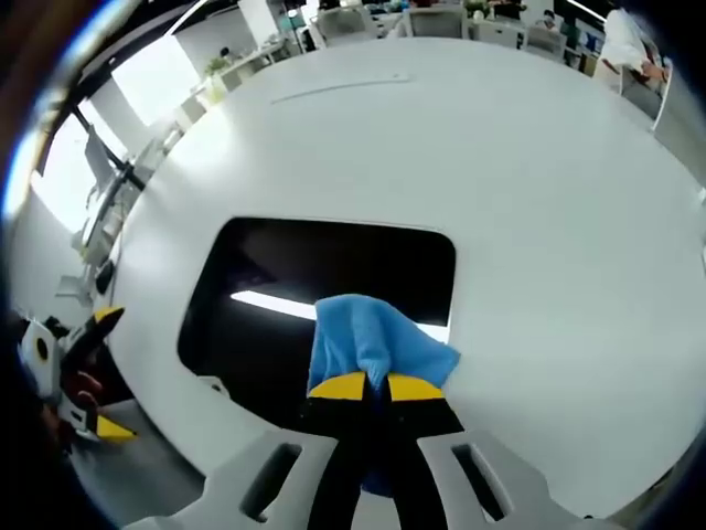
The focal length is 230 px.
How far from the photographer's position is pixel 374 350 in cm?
11.4

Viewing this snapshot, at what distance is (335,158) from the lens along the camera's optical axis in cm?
22.5

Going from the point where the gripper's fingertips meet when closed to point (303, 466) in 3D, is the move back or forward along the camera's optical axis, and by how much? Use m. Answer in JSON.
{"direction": "back", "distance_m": 0.083}

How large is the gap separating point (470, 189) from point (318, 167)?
0.152m

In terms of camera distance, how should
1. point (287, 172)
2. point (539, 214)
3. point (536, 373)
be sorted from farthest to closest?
1. point (287, 172)
2. point (539, 214)
3. point (536, 373)

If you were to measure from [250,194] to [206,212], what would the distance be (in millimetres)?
77

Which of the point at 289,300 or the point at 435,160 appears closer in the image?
the point at 289,300

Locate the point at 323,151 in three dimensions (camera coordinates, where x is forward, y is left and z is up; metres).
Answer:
(0.235, 0.047, 0.134)

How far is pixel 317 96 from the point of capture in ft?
1.065

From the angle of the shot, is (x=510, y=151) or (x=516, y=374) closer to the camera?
(x=516, y=374)

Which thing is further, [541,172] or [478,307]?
[541,172]

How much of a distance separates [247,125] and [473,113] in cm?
39.2

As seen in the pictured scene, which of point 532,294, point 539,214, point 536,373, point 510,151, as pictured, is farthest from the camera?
point 510,151

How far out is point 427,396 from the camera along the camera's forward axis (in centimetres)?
8.3

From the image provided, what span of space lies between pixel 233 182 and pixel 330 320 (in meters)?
0.245

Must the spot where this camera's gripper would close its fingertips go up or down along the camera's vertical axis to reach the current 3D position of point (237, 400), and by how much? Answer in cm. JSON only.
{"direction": "down", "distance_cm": 4.2}

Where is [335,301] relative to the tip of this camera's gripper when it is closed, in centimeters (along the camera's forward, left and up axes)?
(0.6, 2.9, 3.7)

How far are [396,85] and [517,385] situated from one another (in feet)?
1.375

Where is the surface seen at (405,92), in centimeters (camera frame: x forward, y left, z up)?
(27.3, -6.0, 27.0)

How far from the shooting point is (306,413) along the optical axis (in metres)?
0.069

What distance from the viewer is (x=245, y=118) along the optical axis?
36.8 centimetres

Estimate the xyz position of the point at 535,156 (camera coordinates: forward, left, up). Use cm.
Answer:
(17.9, -18.3, 12.4)

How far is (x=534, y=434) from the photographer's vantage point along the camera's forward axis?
92 mm

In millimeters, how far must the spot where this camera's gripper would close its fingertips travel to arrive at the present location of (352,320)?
33

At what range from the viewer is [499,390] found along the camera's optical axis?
0.113 m

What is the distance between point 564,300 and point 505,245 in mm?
63

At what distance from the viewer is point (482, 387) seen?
0.381 ft
